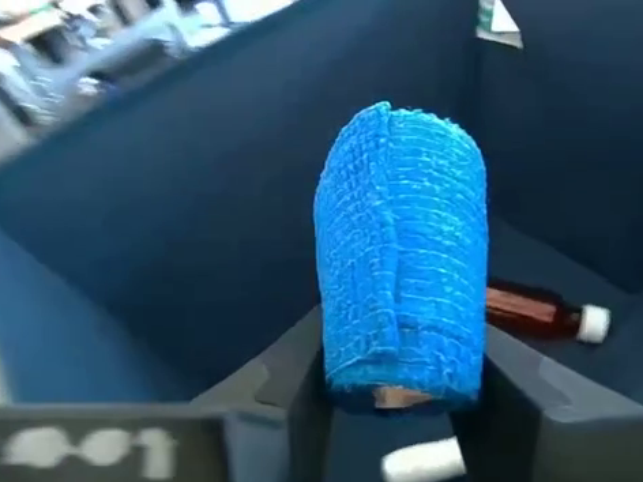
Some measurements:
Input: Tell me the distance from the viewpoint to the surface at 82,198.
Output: Looks like 239 millimeters.
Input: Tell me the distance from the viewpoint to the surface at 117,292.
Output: Looks like 268 millimeters.
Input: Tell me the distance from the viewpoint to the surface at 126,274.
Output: Looks like 267 millimeters.
